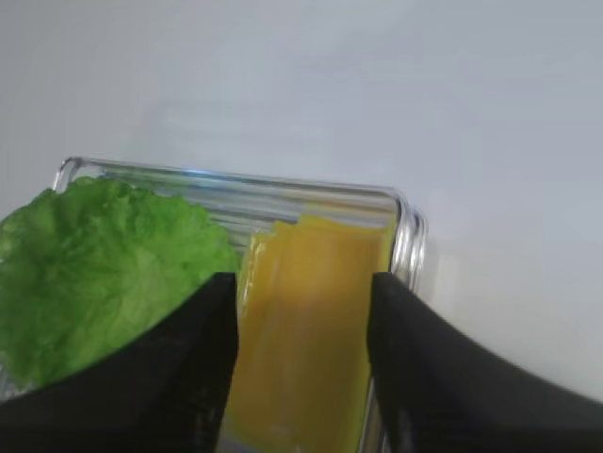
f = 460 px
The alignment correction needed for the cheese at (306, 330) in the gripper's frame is 0.002m to the right and 0.050m down.
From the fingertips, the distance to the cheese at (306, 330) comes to 0.077m.
